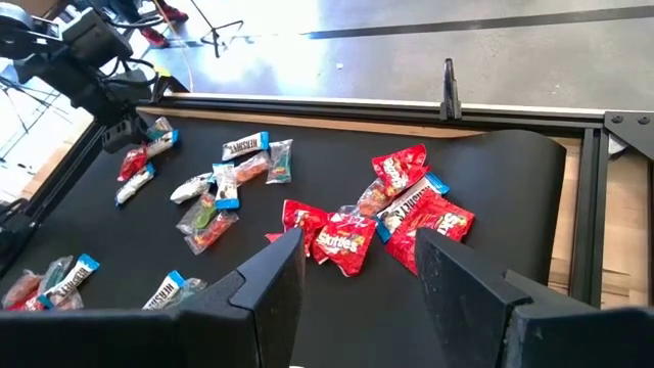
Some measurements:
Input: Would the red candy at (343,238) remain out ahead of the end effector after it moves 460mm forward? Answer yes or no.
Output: no
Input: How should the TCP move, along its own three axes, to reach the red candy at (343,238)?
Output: right: 1mm, down: 135mm and forward: 235mm
